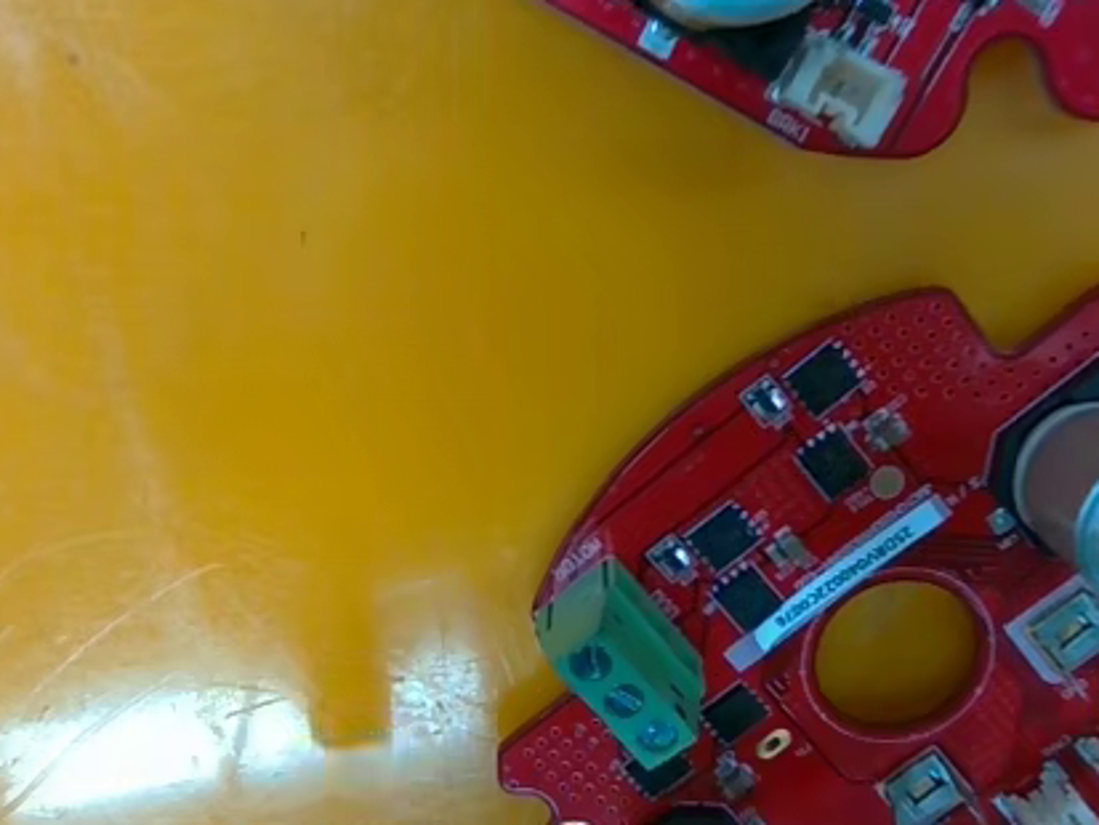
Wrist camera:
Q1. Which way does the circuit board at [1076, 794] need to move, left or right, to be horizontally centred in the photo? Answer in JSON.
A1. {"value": "left"}

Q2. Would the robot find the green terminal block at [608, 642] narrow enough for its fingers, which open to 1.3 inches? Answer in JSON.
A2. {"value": true}

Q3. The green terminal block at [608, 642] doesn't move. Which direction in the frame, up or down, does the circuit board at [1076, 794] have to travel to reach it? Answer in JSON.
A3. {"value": "up"}

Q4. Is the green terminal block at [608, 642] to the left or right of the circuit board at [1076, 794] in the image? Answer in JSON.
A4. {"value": "left"}

